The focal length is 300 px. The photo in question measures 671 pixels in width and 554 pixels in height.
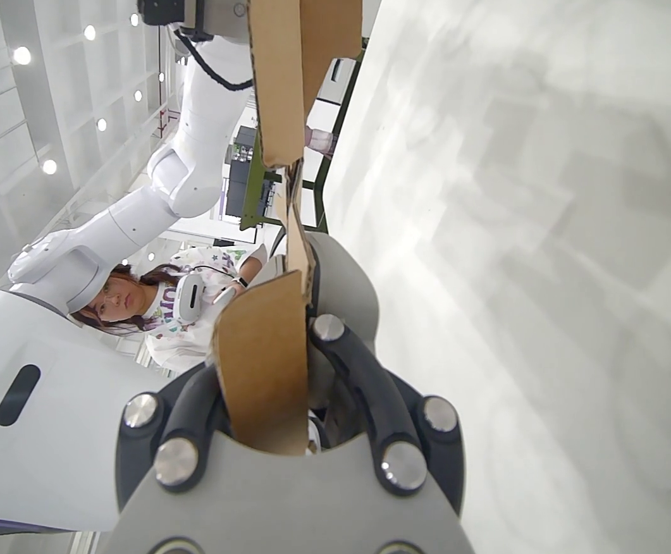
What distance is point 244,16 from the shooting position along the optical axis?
0.630ft

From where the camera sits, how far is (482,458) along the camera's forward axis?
201 mm

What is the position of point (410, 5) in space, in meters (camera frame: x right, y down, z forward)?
(0.097, -0.342, 0.347)

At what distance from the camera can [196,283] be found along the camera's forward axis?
36.45 inches

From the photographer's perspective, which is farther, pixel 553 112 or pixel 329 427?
pixel 553 112

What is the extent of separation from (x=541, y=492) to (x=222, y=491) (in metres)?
0.179

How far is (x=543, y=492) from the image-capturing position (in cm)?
15.9

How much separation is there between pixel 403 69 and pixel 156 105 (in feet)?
23.884

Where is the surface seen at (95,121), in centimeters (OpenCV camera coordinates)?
(-404.6, -261.8, 436.4)

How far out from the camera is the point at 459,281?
24.0 centimetres

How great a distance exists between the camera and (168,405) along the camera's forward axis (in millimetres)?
68

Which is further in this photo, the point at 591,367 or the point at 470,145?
the point at 470,145

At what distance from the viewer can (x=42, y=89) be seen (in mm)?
3319

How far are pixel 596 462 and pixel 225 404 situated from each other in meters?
0.164

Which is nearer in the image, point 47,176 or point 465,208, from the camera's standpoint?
point 465,208

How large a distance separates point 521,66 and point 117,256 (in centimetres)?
61.8

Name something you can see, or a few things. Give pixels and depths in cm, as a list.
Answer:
- carton (274, 47): 7.7 cm

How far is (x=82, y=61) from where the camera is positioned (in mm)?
3680
